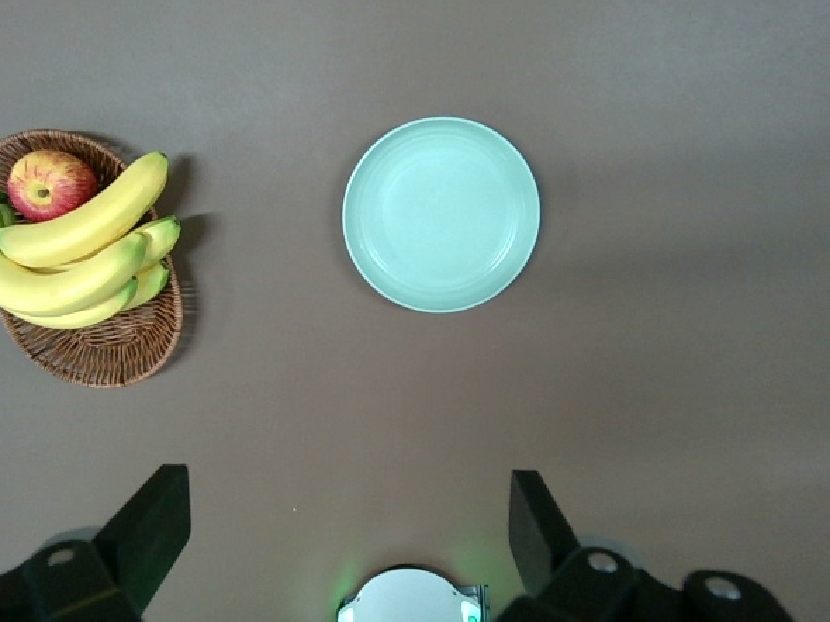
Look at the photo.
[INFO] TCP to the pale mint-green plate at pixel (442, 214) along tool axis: 420 mm.
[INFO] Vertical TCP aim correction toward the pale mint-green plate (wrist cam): Up.
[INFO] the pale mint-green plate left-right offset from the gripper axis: Right: 71 mm.
